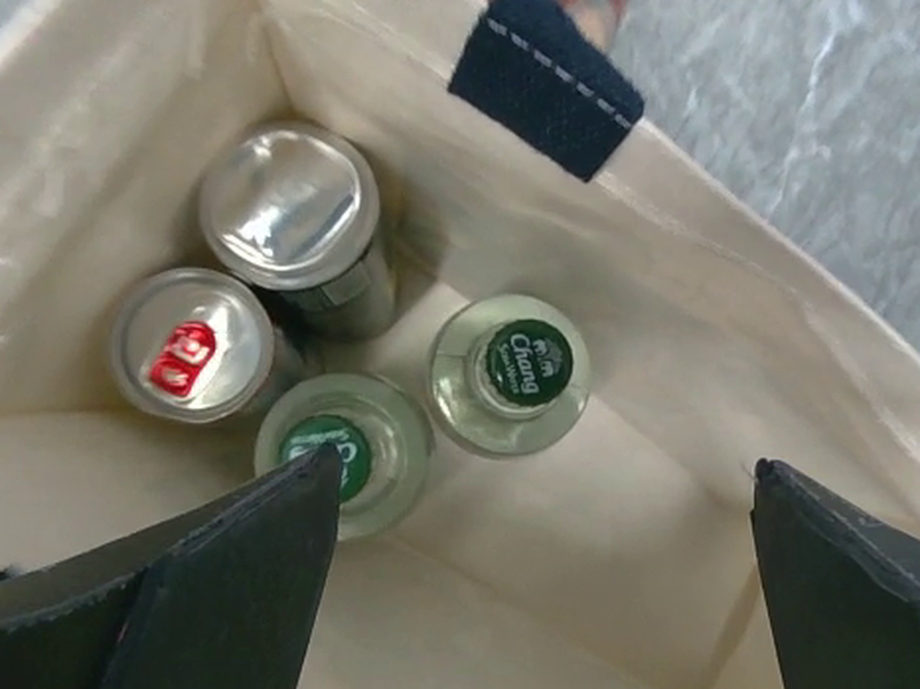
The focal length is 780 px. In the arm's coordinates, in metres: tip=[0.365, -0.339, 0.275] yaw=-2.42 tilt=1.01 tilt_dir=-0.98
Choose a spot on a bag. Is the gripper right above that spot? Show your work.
Bag: at (541, 662)
Where the gripper would land: (467, 471)
Error right in the picture ~ 0.033 m
Error up in the picture ~ -0.085 m
Picture right, in the arm's axes = (cos(yaw), sin(yaw)) = (cos(-2.42), sin(-2.42)) = (-0.751, -0.661)
Picture up, in the arm's axes = (-sin(yaw), cos(yaw)) = (0.661, -0.751)
Move = error right * picture right + error up * picture up = 0.033 * (-0.751, -0.661) + (-0.085) * (0.661, -0.751) = (-0.081, 0.042) m
New position = tip + move = (0.365, -0.339) + (-0.081, 0.042) = (0.284, -0.297) m
Distance to move = sqrt((-0.081)**2 + 0.042**2) = 0.091 m
Lined up (within 0.02 m)? 0.091 >= 0.02, so no
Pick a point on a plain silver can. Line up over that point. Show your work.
Plain silver can: at (291, 198)
Where the gripper would land: (467, 471)
Error right in the picture ~ -0.067 m
Error up in the picture ~ 0.086 m
Picture right, in the arm's axes = (cos(yaw), sin(yaw)) = (cos(-2.42), sin(-2.42)) = (-0.751, -0.661)
Picture up, in the arm's axes = (-sin(yaw), cos(yaw)) = (0.661, -0.751)
Move = error right * picture right + error up * picture up = -0.067 * (-0.751, -0.661) + 0.086 * (0.661, -0.751) = (0.107, -0.020) m
New position = tip + move = (0.365, -0.339) + (0.107, -0.020) = (0.472, -0.359) m
Distance to move = sqrt(0.107**2 + (-0.020)**2) = 0.109 m
Lined up already (within 0.02 m)? 0.109 >= 0.02, so no
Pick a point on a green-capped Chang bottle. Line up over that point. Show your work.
Green-capped Chang bottle: at (510, 364)
Where the gripper would land: (467, 471)
Error right in the picture ~ 0.002 m
Error up in the picture ~ 0.033 m
Picture right, in the arm's axes = (cos(yaw), sin(yaw)) = (cos(-2.42), sin(-2.42)) = (-0.751, -0.661)
Picture up, in the arm's axes = (-sin(yaw), cos(yaw)) = (0.661, -0.751)
Move = error right * picture right + error up * picture up = 0.002 * (-0.751, -0.661) + 0.033 * (0.661, -0.751) = (0.020, -0.026) m
New position = tip + move = (0.365, -0.339) + (0.020, -0.026) = (0.385, -0.365) m
Distance to move = sqrt(0.020**2 + (-0.026)**2) = 0.033 m
Lined up already (within 0.02 m)? 0.033 >= 0.02, so no
